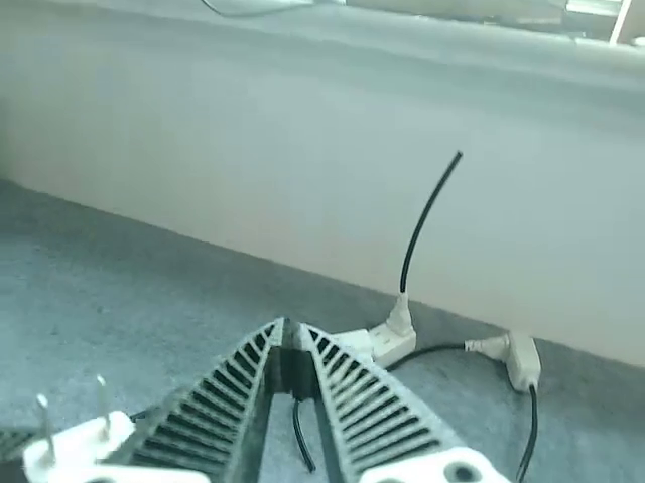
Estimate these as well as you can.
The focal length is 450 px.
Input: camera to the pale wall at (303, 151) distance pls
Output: around 46.5 cm
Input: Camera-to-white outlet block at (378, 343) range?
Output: around 38.1 cm
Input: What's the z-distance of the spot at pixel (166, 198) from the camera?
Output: around 54.8 cm
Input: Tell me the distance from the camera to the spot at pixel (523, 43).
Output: around 34.0 cm
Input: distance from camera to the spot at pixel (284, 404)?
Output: around 33.6 cm
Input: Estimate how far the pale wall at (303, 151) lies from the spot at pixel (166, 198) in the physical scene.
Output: around 19.4 cm
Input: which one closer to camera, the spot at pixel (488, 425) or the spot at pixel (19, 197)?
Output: the spot at pixel (488, 425)
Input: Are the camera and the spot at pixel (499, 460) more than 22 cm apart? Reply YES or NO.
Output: YES
